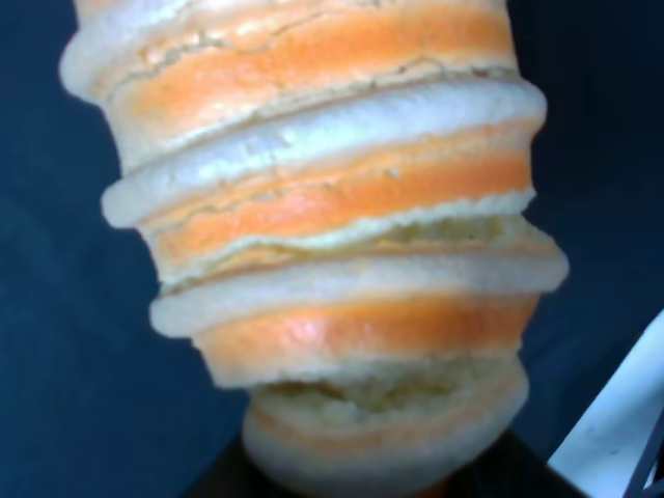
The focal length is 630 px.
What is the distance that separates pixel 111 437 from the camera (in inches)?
10.54

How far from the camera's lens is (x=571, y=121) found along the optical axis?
0.848 feet

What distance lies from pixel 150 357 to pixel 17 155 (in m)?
0.10

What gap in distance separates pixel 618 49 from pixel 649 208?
6.6 cm

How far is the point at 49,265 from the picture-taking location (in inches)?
10.03

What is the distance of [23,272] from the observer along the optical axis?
0.26 m

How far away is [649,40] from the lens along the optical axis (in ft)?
0.83

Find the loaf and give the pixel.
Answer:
(332, 239)

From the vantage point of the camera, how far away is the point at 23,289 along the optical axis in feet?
0.84

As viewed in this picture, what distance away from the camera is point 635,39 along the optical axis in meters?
0.25

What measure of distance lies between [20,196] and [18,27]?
6.4cm

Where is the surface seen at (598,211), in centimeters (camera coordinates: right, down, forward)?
(11.1, -1.4, 26.4)

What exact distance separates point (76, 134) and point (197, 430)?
0.13 meters

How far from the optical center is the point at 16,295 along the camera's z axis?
257mm

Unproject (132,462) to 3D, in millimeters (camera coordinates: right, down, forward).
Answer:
(-84, 92, 270)
